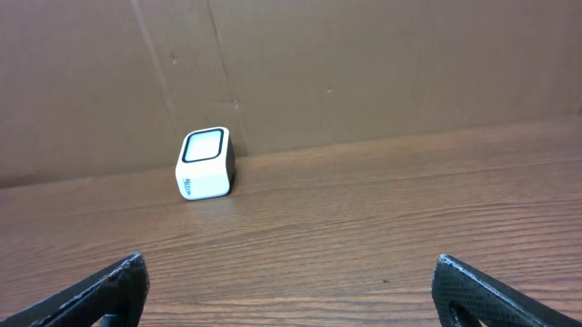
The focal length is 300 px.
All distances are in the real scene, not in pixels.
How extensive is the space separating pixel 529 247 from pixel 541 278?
0.042m

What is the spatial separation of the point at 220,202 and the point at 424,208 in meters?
0.318

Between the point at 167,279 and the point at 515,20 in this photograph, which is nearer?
the point at 167,279

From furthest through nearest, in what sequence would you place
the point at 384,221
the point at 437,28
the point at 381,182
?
1. the point at 437,28
2. the point at 381,182
3. the point at 384,221

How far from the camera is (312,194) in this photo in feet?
1.559

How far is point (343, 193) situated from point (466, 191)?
17.2cm

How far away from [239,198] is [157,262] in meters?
0.161

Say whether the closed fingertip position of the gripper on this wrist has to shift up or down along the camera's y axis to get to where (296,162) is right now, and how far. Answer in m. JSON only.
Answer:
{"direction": "up", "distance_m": 0.035}

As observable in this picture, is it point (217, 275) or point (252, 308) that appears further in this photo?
point (217, 275)

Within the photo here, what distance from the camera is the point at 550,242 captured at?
1.013ft

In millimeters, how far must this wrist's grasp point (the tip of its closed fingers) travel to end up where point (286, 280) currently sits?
250

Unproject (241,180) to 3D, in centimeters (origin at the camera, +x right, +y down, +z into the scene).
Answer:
(-8.9, 3.4, 56.2)

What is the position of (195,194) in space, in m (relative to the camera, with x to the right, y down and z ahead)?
(-0.163, 0.057, 0.516)

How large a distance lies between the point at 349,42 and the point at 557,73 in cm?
38.5

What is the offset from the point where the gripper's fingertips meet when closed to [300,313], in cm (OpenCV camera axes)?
(1.2, 11.3, 19.1)

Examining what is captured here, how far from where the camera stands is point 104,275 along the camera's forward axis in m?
0.075

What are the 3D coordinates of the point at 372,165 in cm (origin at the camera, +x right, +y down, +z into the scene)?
(14.9, 0.6, 52.4)

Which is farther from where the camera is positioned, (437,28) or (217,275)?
(437,28)

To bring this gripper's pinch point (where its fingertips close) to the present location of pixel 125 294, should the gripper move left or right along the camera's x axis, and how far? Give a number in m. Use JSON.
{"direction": "left", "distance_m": 0.046}

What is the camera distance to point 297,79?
1.910 ft

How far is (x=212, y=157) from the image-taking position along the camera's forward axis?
0.513m

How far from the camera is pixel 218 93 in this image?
0.608 meters

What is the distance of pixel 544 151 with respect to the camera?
18.45 inches

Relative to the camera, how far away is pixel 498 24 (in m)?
0.511

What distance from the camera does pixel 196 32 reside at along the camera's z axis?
560 millimetres

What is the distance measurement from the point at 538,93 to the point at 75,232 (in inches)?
34.38

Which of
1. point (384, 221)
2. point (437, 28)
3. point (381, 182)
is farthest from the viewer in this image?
point (437, 28)
